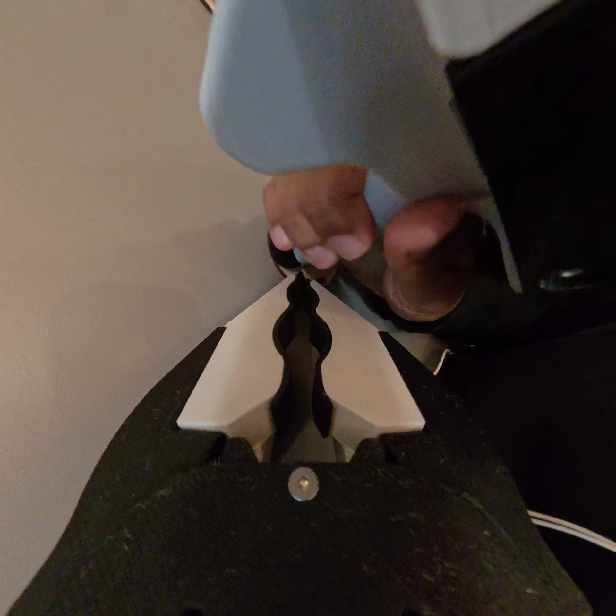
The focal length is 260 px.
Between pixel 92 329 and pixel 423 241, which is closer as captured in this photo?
pixel 423 241

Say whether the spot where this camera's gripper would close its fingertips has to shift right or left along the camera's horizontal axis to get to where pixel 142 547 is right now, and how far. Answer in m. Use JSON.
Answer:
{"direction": "left", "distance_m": 0.027}

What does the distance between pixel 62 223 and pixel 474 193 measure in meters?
0.132

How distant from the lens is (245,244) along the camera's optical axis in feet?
0.456

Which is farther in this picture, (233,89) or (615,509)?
(615,509)

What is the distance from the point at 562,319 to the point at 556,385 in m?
0.104

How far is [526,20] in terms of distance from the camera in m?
0.021

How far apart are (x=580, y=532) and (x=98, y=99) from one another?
1.043 ft

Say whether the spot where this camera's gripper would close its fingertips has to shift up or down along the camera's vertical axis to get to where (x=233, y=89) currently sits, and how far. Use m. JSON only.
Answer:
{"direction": "up", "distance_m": 0.021}

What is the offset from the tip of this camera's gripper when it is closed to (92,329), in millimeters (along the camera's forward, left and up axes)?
(-59, 78, -22)

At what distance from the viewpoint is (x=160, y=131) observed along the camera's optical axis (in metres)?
0.123

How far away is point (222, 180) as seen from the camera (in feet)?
0.451

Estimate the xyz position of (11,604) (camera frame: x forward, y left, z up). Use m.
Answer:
(0.071, 0.081, -0.081)

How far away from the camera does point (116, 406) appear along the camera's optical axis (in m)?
0.093

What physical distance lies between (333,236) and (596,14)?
0.225 ft

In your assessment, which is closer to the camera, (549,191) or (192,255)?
(549,191)

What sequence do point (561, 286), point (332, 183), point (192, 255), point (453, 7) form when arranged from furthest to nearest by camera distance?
point (192, 255) → point (332, 183) → point (561, 286) → point (453, 7)

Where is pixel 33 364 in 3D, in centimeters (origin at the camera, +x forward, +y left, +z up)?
(8.2, 8.7, -1.8)

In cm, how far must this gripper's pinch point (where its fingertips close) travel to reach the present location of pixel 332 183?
8.2

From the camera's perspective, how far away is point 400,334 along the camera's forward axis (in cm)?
21.2

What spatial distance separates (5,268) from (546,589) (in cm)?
15.2

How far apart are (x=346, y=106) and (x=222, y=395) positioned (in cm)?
7.1

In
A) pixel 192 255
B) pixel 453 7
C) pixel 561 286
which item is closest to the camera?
pixel 453 7

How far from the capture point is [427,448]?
60 millimetres

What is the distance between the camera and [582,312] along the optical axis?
199mm

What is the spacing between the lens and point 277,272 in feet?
0.486

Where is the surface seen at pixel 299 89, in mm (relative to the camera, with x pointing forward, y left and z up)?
(41, 1, 35)
